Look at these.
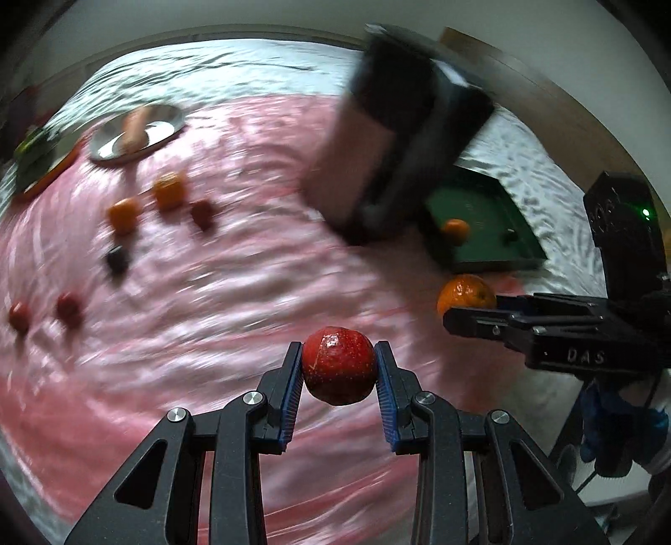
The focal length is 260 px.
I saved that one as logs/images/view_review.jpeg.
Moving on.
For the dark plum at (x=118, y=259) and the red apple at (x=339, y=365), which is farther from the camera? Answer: the dark plum
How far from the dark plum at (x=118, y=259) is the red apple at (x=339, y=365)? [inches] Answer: Looks like 9.2 inches.
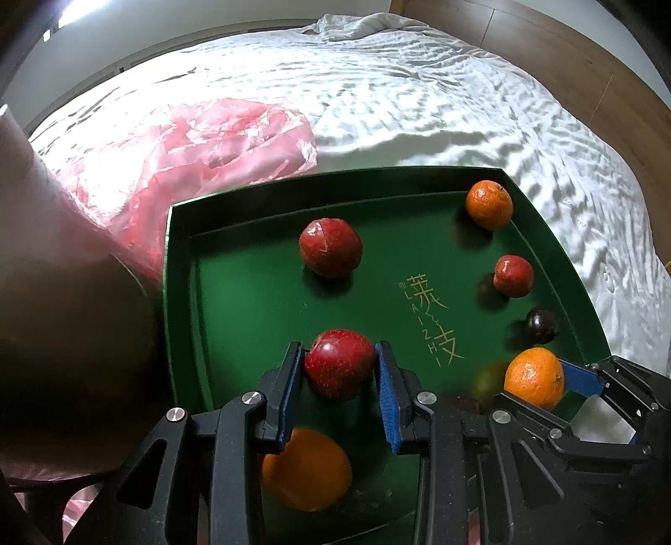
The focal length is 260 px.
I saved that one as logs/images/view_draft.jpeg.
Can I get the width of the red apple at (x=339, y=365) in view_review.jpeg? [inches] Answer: About 1.2 inches.
